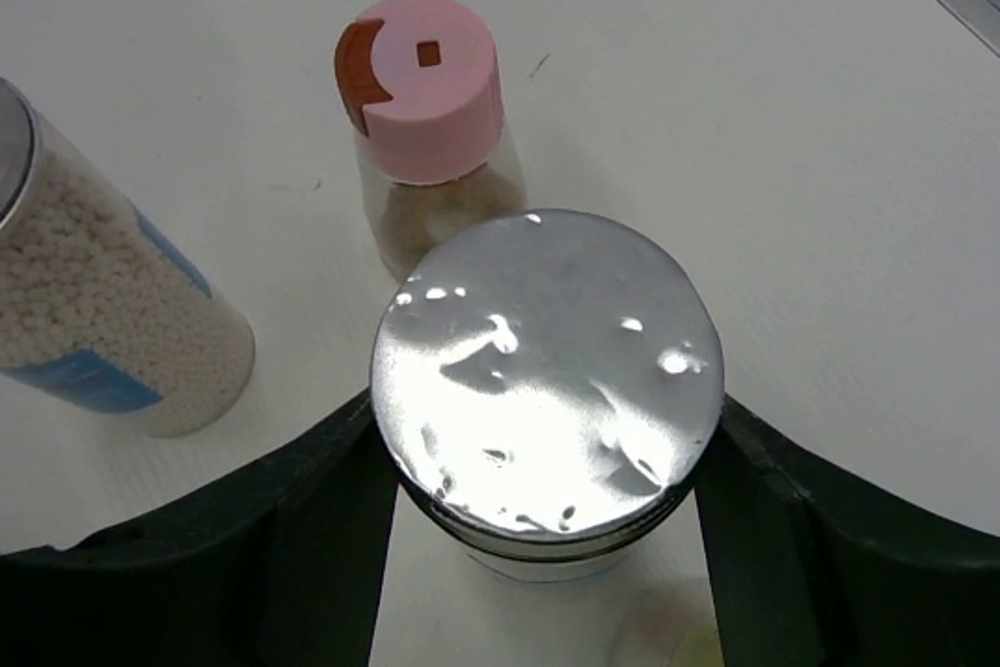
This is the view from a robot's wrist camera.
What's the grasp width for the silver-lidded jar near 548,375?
0.056 m
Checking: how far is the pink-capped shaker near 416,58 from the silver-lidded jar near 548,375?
0.128 m
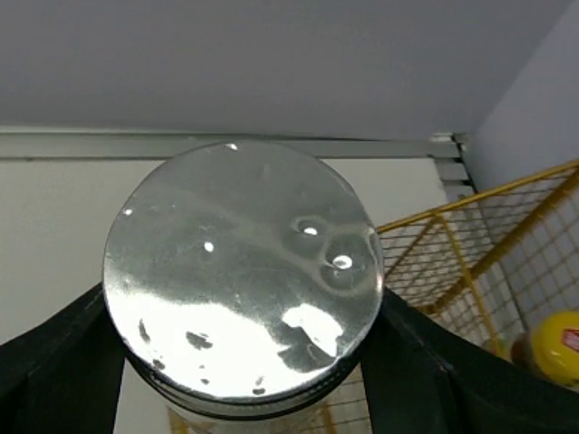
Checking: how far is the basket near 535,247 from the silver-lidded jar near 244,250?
0.514 m
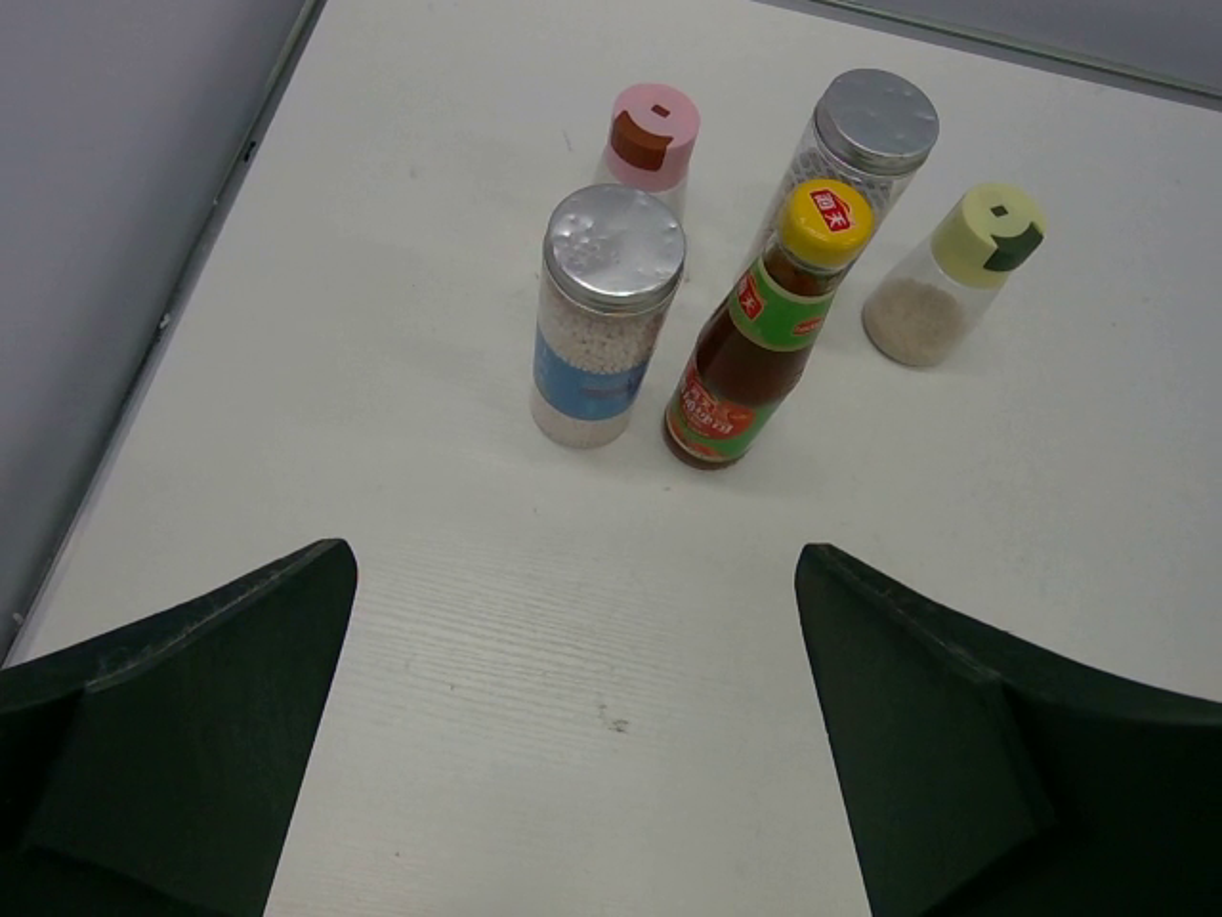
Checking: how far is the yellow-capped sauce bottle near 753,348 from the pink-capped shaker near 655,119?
0.148 m
